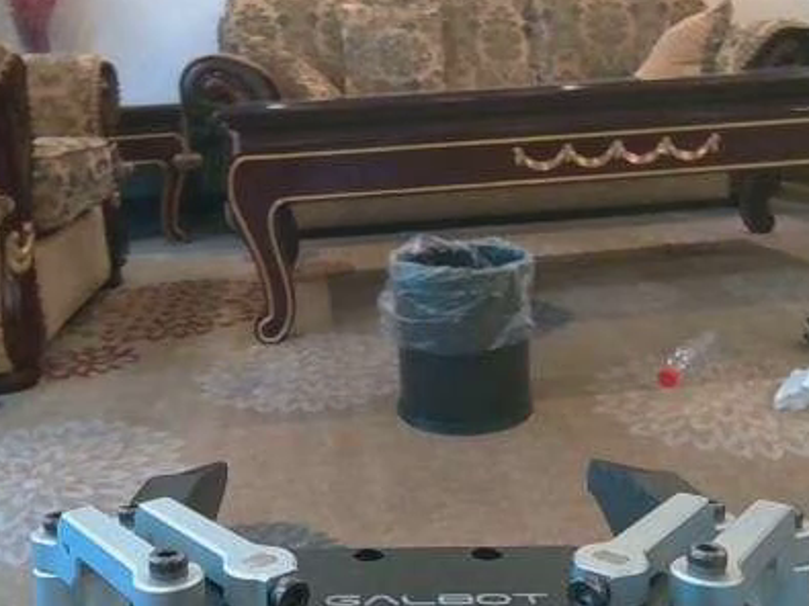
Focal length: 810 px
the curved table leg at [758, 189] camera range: 2.55 m.
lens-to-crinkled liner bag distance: 1.22 m.
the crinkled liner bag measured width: 0.23 m.
